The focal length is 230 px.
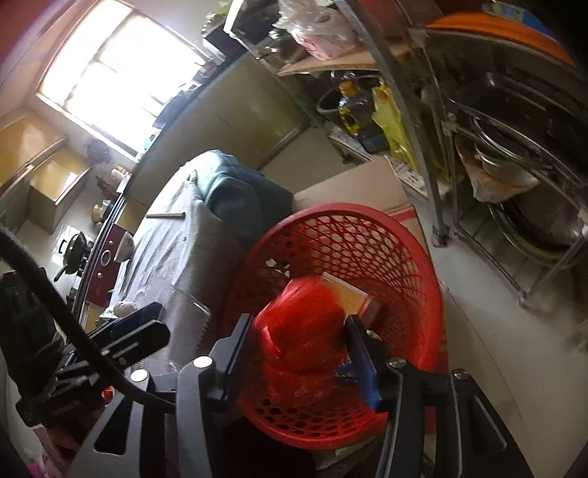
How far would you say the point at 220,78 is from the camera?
3.308ft

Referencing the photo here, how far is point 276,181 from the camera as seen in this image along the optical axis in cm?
134.8

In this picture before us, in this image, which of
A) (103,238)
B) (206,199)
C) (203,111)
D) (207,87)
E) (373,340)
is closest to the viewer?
(373,340)

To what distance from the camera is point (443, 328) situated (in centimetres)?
12.6

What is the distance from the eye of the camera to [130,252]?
2.048 feet

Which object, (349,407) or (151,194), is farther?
(151,194)

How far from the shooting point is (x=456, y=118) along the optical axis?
276mm

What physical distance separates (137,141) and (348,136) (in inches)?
76.15

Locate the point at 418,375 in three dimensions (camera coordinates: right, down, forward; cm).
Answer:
(4.3, 4.1, 6.4)

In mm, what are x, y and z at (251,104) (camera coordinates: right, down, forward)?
(-300, -1001, 1191)

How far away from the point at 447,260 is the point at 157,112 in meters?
2.31

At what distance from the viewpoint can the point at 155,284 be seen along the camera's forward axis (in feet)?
1.10

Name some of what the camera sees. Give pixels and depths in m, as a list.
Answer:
- blurred red plastic bag (301, 331): 0.091 m

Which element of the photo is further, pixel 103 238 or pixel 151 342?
pixel 103 238

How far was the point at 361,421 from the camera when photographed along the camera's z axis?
0.485 feet

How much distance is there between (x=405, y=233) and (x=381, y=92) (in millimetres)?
479

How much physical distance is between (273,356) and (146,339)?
0.299 ft

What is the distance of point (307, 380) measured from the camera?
3.58 inches
